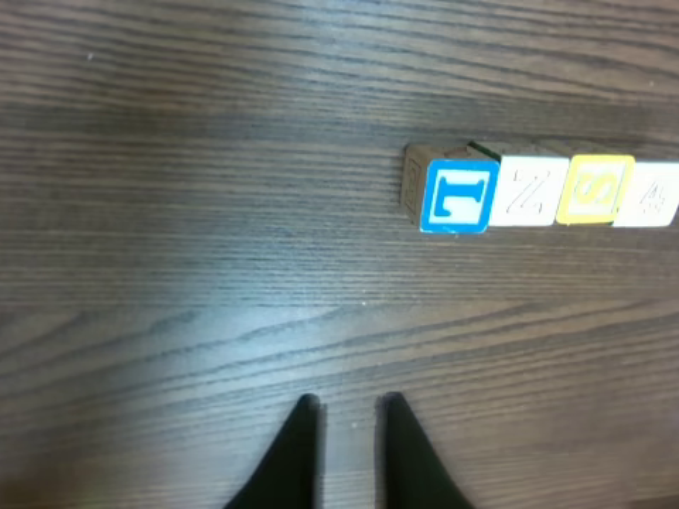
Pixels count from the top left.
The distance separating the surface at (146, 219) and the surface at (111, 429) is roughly 12.2 cm.
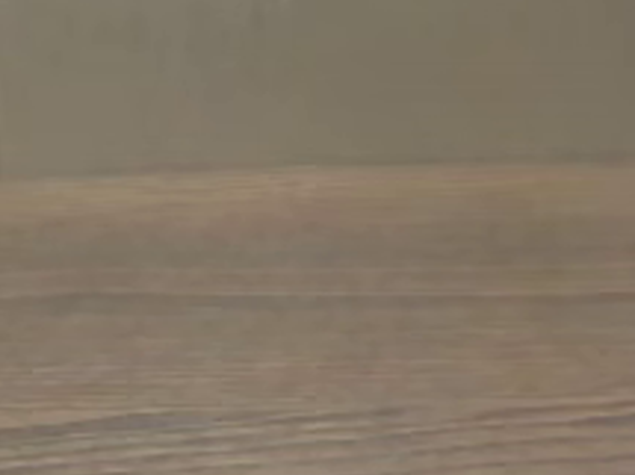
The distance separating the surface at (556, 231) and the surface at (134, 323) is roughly 24.3 cm.
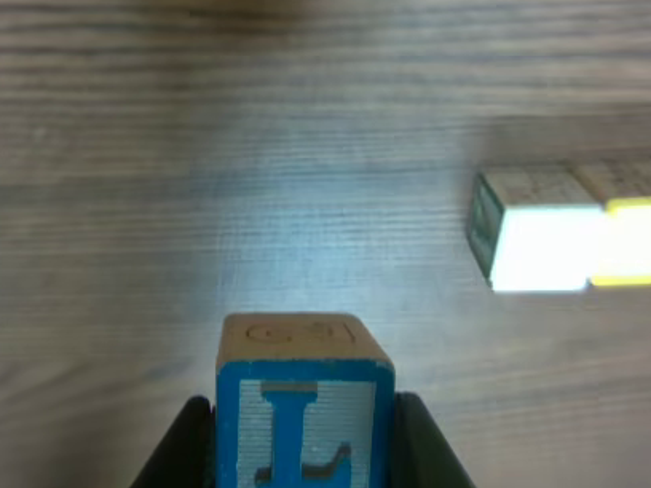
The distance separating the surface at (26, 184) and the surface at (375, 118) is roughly 12.5 cm.
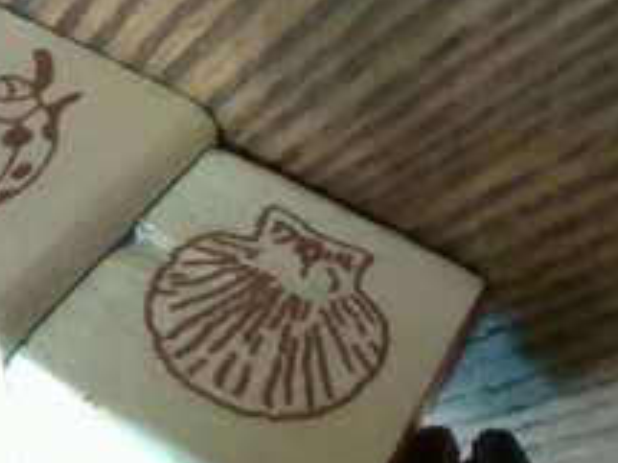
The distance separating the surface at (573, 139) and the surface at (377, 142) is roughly 1.9 cm.
